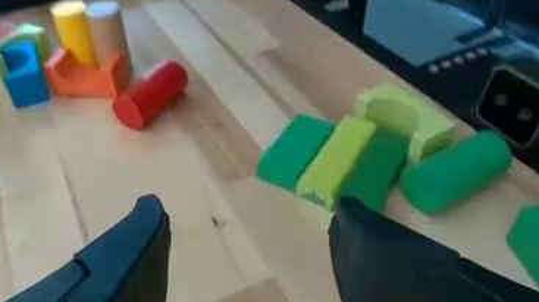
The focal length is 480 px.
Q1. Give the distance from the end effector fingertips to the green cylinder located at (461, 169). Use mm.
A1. 214

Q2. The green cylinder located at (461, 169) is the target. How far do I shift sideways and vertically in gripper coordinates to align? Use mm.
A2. right: 138 / down: 54

